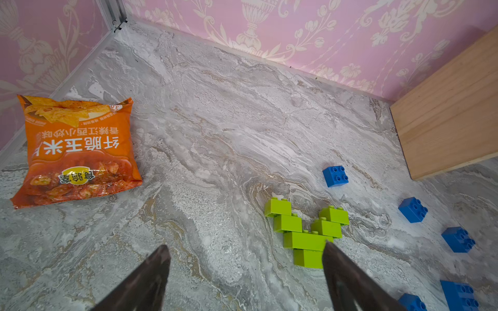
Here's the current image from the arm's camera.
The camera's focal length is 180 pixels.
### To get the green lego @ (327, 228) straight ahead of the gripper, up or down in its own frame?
Down

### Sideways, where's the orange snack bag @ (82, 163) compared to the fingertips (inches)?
Left by 8.0 in

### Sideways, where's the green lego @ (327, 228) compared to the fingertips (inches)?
Right by 4.7 in

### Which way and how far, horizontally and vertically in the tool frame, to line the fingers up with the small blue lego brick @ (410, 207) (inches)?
Right by 12.0 in, down by 5.7 in

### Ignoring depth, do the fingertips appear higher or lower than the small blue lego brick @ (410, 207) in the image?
Lower

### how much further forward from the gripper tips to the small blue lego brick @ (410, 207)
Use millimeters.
Roughly 183 mm

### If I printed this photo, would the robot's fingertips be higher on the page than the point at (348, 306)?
Yes

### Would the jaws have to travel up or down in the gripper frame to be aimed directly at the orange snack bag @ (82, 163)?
Down

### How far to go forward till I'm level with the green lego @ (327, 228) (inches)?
Roughly 4.8 in

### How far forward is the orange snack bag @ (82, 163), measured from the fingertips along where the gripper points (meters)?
Roughly 0.124 m

